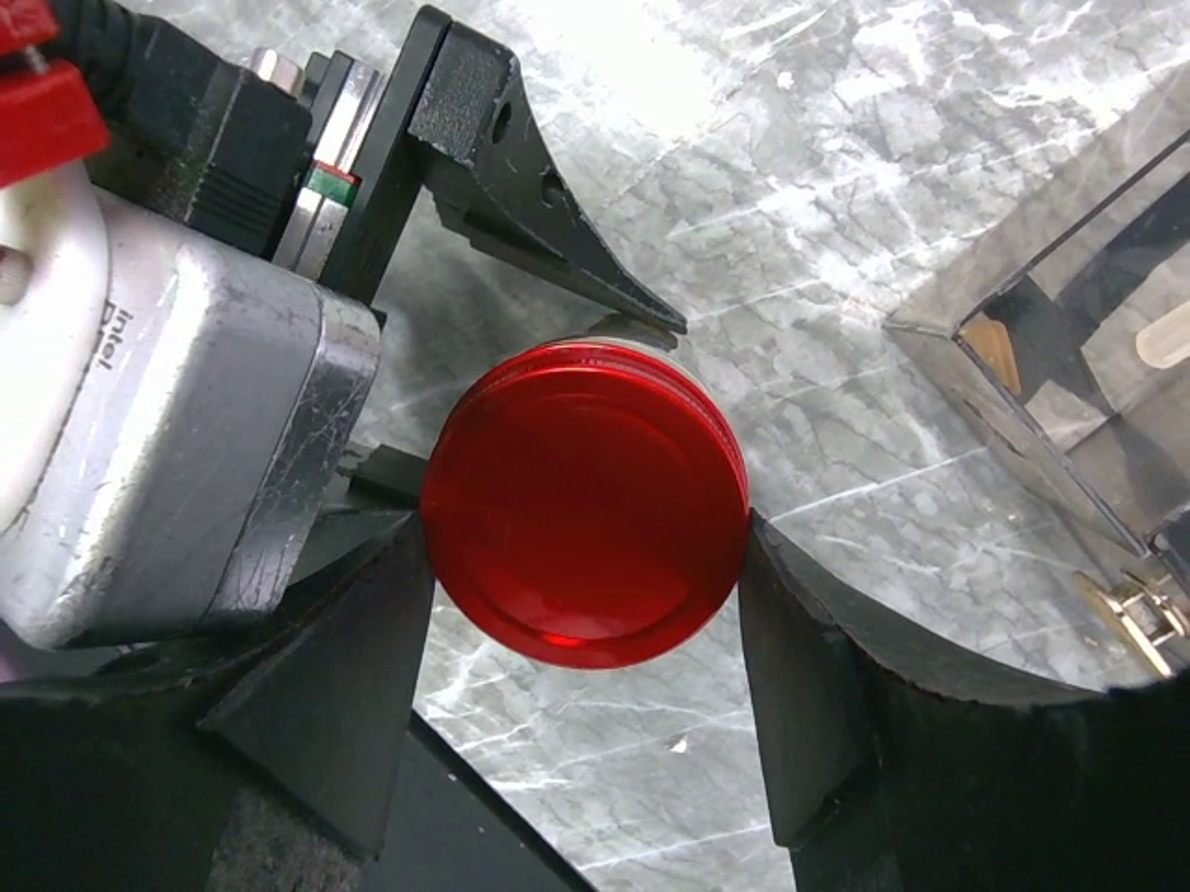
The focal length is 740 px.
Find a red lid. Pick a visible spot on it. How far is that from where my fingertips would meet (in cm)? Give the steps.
Where the fingertips would meet: at (582, 533), depth ≈ 14.9 cm
Red lid: at (584, 493), depth ≈ 13.5 cm
Forward = object depth - fingertip depth = 13.5 - 14.9 = -1.4 cm
Right of the fingertips ≈ 0.1 cm
Down from the fingertips ≈ -0.9 cm
Straight-line distance = √(forward² + right² + down²) = √((-1.4)² + 0.1² + (-0.9)²) = 1.7 cm
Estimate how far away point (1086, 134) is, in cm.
22.9
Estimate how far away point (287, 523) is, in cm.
8.3
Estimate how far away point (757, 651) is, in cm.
12.5
